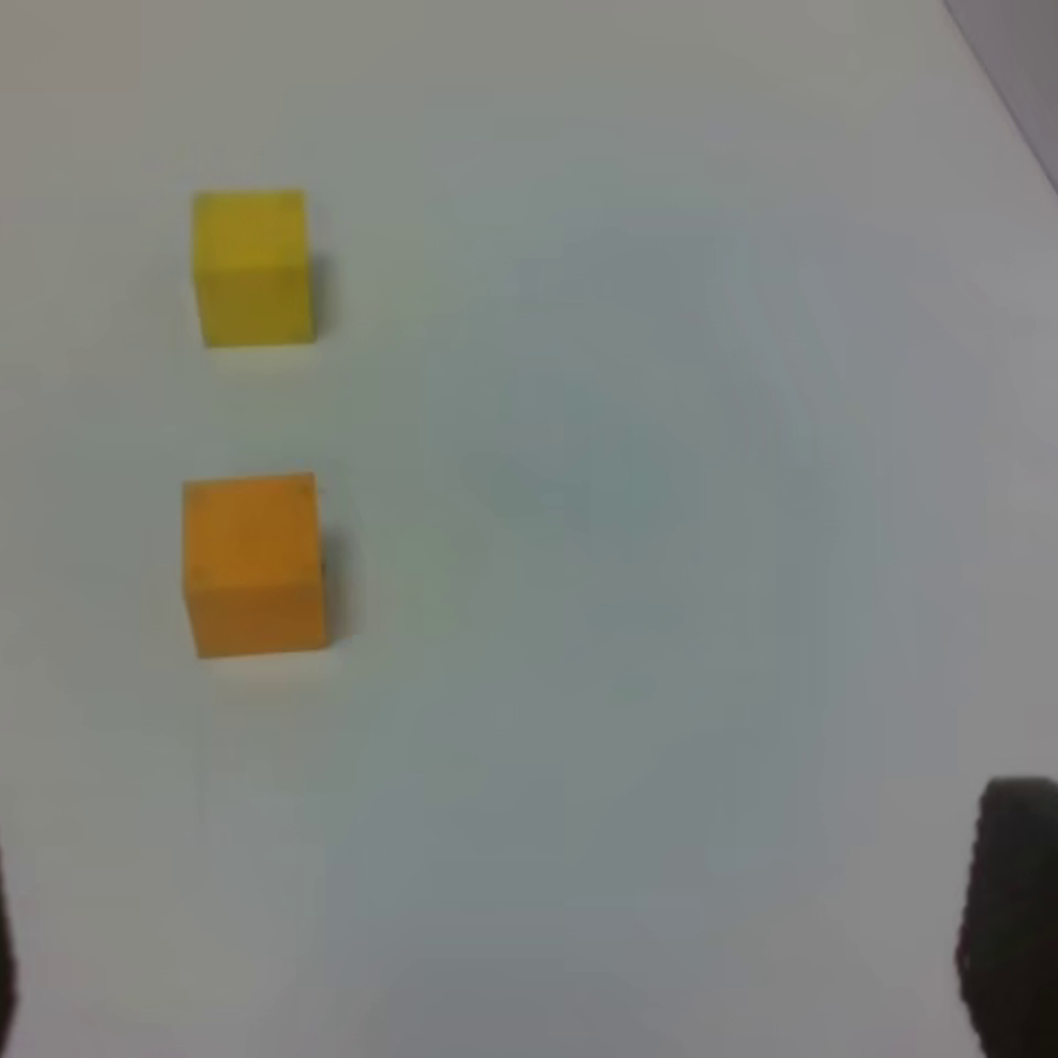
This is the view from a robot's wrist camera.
[request] Which way does the yellow cube near (250, 232) need to move, left or right, to be horizontally centred in the photo?
[reply] Right.
[request] Ignoring left and right, is the orange cube near (254, 574) up or down from the yellow cube near (250, 232) in the picture?
[reply] Down.
[request] Would the orange cube near (254, 574) be too wide to fit between fingers spread 8.8 cm apart? (yes/no)
[reply] No.
[request] Would the yellow cube near (250, 232) be too wide for fingers opened to 8.9 cm? (yes/no)
[reply] No.
